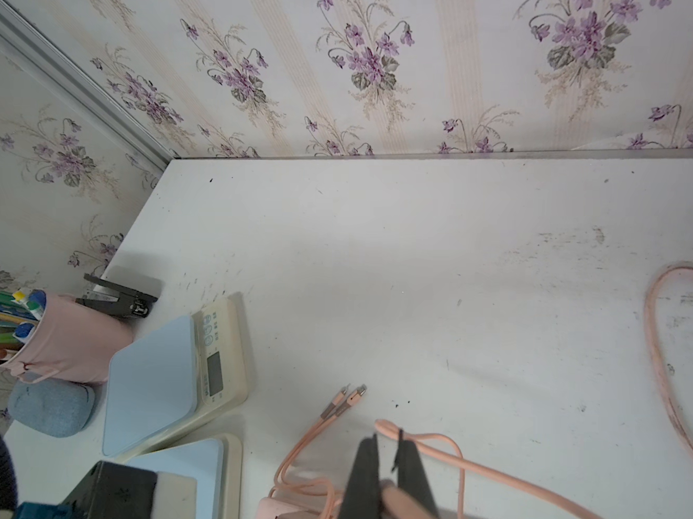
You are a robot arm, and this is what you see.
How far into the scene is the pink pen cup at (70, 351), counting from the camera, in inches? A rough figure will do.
19 in.
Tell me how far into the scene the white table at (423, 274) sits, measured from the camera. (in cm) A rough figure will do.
40 cm.
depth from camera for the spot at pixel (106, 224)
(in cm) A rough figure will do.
73 cm.
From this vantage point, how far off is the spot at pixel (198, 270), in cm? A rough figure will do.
57 cm.
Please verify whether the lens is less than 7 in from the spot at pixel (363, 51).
No.
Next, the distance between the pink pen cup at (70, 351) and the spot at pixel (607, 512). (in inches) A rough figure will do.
24 in.
